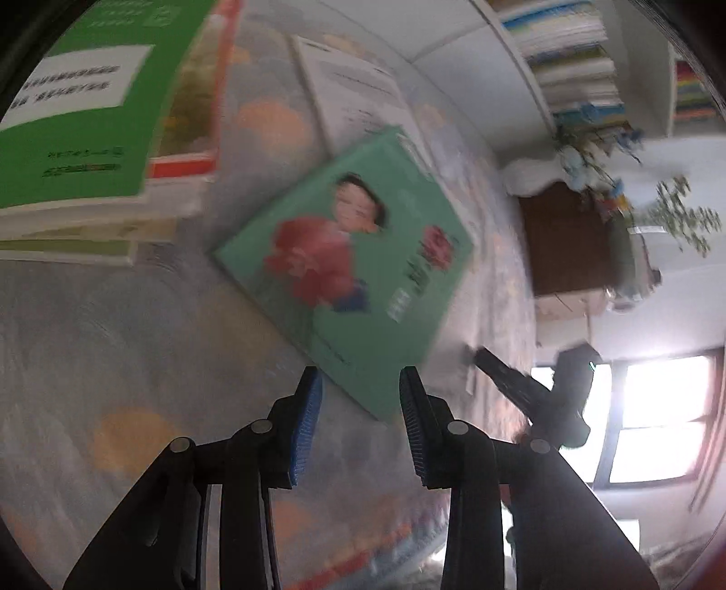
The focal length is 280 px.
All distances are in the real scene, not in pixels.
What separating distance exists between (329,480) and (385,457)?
5.4 cm

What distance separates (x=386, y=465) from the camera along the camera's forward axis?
7.36 inches

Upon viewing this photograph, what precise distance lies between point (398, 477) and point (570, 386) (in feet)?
0.623

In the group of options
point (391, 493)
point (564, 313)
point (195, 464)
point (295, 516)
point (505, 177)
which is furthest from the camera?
point (564, 313)

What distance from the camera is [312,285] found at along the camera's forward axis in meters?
0.160

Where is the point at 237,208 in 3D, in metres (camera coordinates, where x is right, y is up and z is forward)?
(-0.066, 0.050, 0.132)

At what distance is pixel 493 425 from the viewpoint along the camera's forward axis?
1.136ft

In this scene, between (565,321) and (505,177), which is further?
(565,321)

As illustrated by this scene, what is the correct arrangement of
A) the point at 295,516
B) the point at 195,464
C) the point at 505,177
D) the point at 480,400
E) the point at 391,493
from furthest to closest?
the point at 505,177
the point at 480,400
the point at 391,493
the point at 295,516
the point at 195,464

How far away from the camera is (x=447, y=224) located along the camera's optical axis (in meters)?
0.273

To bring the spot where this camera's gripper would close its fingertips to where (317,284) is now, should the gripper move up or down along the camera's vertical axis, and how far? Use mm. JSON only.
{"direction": "up", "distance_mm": 45}

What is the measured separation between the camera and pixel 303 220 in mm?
159

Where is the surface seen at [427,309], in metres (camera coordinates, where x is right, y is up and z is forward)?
(0.057, -0.006, 0.235)

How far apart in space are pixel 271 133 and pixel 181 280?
109 mm

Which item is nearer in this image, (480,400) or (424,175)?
(424,175)

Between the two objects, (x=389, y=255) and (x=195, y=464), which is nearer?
(x=195, y=464)

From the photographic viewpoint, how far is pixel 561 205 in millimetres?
573

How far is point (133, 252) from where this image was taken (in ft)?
0.305

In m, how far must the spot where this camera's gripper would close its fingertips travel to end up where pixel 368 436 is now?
0.076

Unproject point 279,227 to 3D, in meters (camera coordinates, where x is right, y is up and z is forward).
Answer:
(-0.046, 0.042, 0.148)

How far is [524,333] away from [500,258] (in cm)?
18.8

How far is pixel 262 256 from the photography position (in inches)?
5.53

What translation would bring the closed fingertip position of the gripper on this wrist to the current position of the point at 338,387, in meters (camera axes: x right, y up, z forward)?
(-0.014, -0.018, 0.036)

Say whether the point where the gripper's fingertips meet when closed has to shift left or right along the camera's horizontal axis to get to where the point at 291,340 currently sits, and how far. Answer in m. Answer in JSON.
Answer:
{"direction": "left", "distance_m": 0.038}

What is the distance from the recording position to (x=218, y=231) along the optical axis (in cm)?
12.5

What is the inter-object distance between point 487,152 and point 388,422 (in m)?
0.593

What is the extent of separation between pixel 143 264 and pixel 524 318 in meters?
0.600
